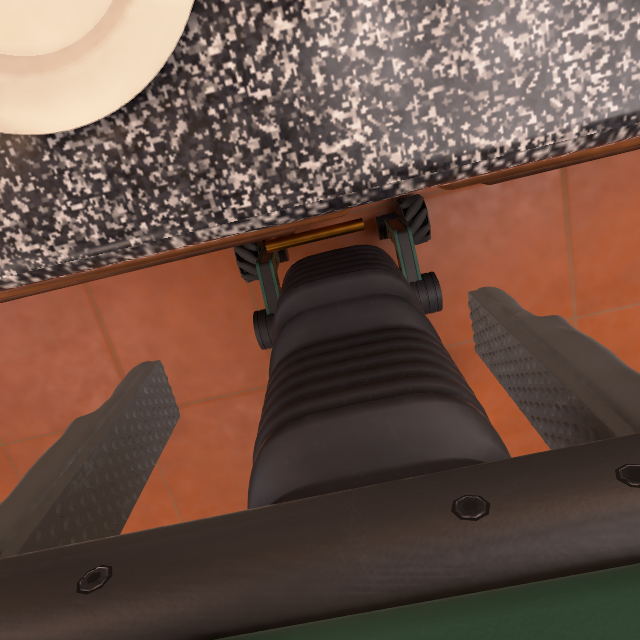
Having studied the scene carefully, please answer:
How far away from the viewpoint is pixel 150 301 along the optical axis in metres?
1.38

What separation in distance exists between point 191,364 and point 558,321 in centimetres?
137.6

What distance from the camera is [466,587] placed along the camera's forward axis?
56 mm

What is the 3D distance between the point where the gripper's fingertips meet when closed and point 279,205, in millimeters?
261

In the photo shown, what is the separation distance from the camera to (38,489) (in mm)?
116

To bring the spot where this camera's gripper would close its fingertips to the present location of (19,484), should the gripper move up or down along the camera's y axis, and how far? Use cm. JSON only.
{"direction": "down", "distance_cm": 2.6}

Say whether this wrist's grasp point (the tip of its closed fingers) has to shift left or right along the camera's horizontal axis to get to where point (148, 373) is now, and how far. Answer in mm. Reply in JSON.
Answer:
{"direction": "left", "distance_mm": 57}

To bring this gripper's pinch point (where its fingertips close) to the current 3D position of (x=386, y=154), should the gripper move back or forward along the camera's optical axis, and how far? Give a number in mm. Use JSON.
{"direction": "forward", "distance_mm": 221}

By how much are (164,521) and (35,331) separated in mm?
698

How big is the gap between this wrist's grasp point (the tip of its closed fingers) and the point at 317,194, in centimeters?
26.0

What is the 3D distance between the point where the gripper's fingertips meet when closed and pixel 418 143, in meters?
0.28

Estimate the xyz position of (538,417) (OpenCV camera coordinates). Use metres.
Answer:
(0.055, 0.025, 0.129)

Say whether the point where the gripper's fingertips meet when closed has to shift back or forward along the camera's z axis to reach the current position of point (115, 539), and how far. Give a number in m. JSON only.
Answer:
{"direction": "back", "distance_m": 0.110}

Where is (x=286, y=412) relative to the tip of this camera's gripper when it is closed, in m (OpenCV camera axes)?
(-0.037, 0.092, 0.396)

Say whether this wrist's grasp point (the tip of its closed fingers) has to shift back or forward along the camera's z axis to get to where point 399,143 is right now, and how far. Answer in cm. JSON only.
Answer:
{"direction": "forward", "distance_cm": 21.8}

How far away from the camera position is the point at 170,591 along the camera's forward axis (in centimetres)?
6.3

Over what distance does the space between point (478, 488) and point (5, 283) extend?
0.48 meters

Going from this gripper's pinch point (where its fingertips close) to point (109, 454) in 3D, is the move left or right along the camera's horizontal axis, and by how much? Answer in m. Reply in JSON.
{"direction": "left", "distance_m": 0.056}

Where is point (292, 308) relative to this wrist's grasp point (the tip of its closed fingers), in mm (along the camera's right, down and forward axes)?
(-42, -31, 604)

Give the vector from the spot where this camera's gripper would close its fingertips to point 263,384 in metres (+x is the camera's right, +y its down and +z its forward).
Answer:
(-0.160, 0.171, 1.276)
